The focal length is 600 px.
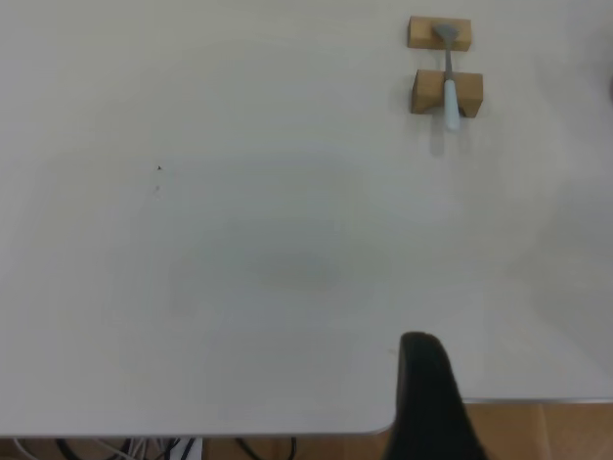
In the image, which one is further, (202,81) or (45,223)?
(202,81)

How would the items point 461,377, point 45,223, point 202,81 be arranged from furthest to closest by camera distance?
point 202,81
point 45,223
point 461,377

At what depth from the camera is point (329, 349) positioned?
0.469m

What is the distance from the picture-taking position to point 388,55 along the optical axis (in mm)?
609

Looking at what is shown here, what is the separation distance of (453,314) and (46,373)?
1.049 feet

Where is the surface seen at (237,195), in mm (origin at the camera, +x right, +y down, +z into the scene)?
(-62, -31, 533)

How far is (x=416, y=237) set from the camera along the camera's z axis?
1.689ft

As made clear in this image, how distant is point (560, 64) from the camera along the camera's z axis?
1.982 ft

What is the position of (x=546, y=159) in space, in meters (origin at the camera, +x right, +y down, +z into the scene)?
(0.220, -0.065, 0.552)

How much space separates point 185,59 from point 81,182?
6.47 inches

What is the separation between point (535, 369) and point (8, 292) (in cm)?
42.2

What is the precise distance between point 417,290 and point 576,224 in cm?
15.5

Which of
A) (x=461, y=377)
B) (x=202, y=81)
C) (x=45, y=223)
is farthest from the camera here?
(x=202, y=81)

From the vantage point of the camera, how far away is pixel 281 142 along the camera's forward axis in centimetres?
55.9

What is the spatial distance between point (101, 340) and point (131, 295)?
4.2cm

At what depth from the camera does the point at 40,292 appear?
19.30 inches

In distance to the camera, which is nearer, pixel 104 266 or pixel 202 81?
pixel 104 266

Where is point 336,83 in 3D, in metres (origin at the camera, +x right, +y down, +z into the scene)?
(0.030, -0.144, 0.592)

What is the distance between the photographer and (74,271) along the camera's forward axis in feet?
1.635

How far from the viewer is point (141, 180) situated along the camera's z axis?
539 millimetres

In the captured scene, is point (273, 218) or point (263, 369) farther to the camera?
point (273, 218)

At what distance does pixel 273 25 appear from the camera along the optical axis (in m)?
0.626

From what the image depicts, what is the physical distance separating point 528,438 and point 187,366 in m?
1.050
